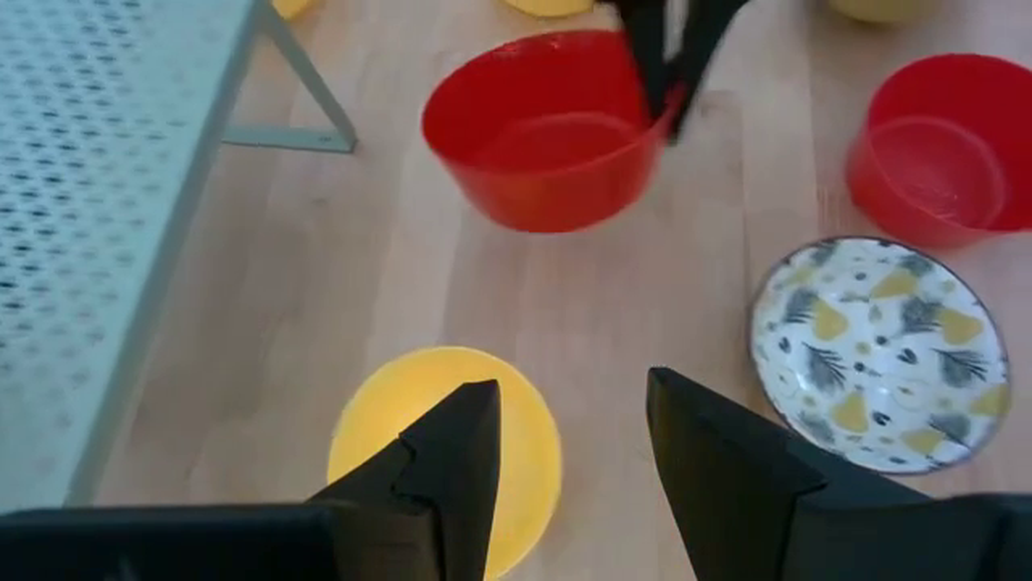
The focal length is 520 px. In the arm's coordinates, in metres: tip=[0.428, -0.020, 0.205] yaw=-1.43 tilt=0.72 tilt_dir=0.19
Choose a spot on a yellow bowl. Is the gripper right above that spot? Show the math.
Yellow bowl: pixel (410, 384)
Going straight down, the gripper lands at: (556, 450)
Gap right in the picture ≈ -0.080 m
Gap up in the picture ≈ 0.037 m
Picture right, in the arm's axes = (cos(yaw), sin(yaw)) = (cos(-1.43), sin(-1.43)) = (0.140, -0.990)
Picture up, in the arm's axes = (-sin(yaw), cos(yaw)) = (0.990, 0.140)
Move = gap right × picture right + gap up × picture up = -0.080 × (0.140, -0.990) + 0.037 × (0.990, 0.140) = (0.025, 0.084) m
Goal = tip + move = (0.428, -0.020) + (0.025, 0.084) = (0.453, 0.064) m
Length of the move = √(0.025² + 0.084²) = 0.088 m
Lined up (within 0.02 m)? 0.088 ≥ 0.02, so no
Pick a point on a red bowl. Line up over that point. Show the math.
Red bowl: pixel (940, 168)
Going straight down, the gripper lands at: (556, 450)
Gap right in the picture ≈ 0.252 m
Gap up in the picture ≈ 0.172 m
Picture right, in the arm's axes = (cos(yaw), sin(yaw)) = (cos(-1.43), sin(-1.43)) = (0.140, -0.990)
Picture up, in the arm's axes = (-sin(yaw), cos(yaw)) = (0.990, 0.140)
Move = gap right × picture right + gap up × picture up = 0.252 × (0.140, -0.990) + 0.172 × (0.990, 0.140) = (0.206, -0.225) m
Goal = tip + move = (0.428, -0.020) + (0.206, -0.225) = (0.634, -0.245) m
Length of the move = √(0.206² + (-0.225)²) = 0.305 m
Lined up already (within 0.02 m)? 0.305 ≥ 0.02, so no
